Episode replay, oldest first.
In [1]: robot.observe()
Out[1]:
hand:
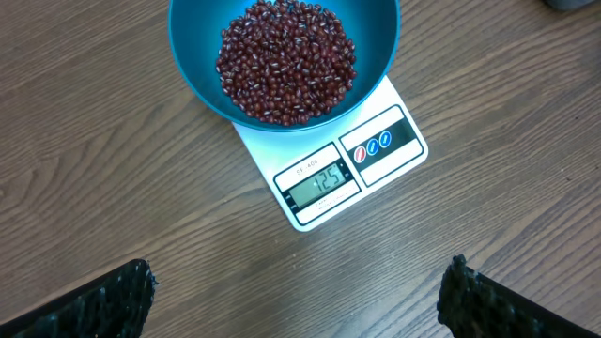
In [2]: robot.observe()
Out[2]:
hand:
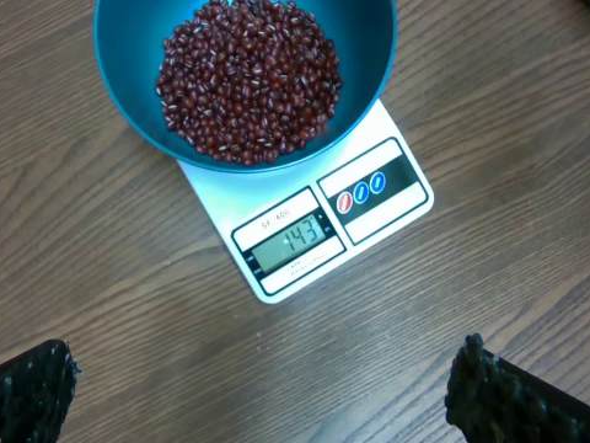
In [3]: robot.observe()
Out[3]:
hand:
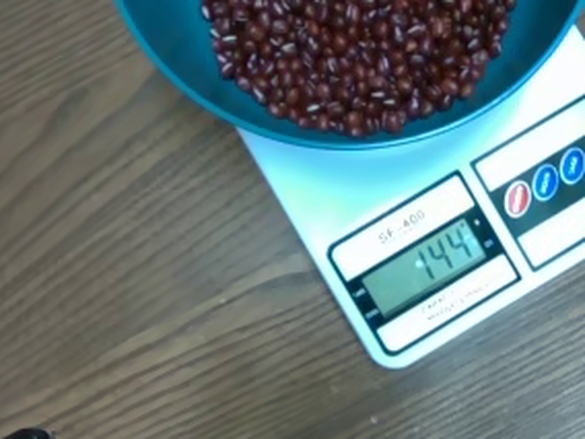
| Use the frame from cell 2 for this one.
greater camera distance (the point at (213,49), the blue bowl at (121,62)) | The point at (213,49) |
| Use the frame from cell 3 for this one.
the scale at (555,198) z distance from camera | 28.1 centimeters |
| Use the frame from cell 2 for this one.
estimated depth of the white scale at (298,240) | 29.5 centimeters |
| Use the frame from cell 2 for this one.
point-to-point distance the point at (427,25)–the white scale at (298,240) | 20.8 centimeters |
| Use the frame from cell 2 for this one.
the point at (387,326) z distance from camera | 30.9 centimeters |
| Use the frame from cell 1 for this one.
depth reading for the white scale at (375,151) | 29.4 centimeters |
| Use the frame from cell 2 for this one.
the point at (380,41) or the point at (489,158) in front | The point at (380,41) |
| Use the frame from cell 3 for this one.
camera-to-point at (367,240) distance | 28.8 centimeters |
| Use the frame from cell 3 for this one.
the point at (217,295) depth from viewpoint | 31.7 centimeters |
